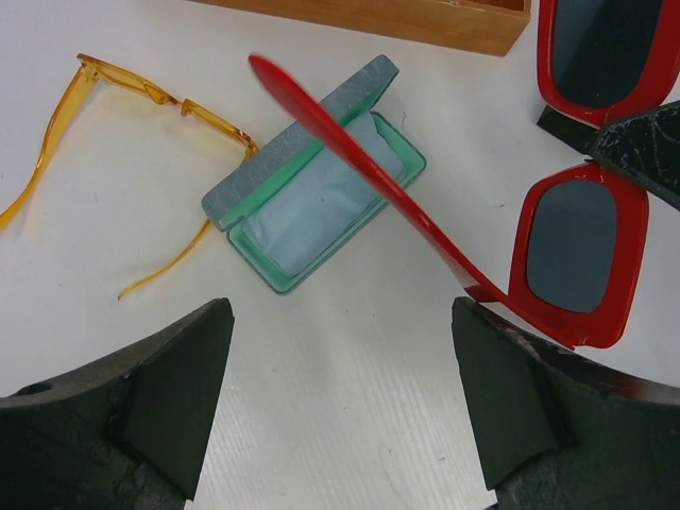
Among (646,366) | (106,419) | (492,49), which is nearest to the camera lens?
(106,419)

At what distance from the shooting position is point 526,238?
16.5 centimetres

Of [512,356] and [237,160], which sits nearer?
[512,356]

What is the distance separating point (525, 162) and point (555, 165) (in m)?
0.028

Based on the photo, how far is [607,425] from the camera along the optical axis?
0.201 feet

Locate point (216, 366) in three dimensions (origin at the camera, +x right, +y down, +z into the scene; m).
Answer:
(-0.041, 0.035, 0.130)

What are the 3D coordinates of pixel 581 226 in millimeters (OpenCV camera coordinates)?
(85, -10, 148)

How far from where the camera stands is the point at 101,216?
0.317 meters

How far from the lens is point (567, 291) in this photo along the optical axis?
0.155 meters

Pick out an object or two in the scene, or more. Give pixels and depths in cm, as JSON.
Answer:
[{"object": "open green case", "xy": [319, 202], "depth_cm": 33.2}, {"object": "red sunglasses", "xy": [574, 245], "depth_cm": 15.1}]

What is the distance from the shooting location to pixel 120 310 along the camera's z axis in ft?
0.996

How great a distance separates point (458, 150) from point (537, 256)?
0.218 meters

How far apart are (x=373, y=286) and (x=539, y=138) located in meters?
0.204

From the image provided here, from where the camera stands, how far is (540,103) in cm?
37.7

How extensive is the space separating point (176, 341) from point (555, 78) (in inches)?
5.92

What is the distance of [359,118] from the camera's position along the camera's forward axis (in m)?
0.324

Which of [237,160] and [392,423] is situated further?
[237,160]

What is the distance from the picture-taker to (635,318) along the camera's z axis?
1.125 feet
